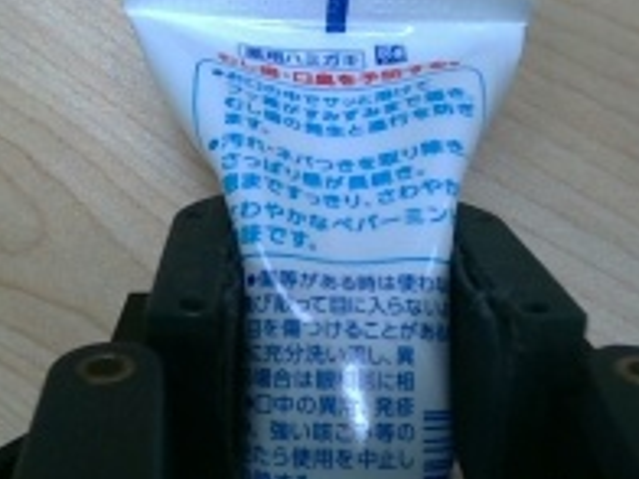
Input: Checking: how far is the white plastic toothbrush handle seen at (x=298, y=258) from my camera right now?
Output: I can't tell, because I don't see any white plastic toothbrush handle.
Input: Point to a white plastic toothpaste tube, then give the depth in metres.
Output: (x=330, y=193), 0.088 metres
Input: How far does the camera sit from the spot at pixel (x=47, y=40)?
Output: 0.127 metres
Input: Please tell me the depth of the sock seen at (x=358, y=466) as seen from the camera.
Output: I'd need a view that shows the sock, and this one doesn't.
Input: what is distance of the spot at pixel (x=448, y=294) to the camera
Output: 0.088 metres
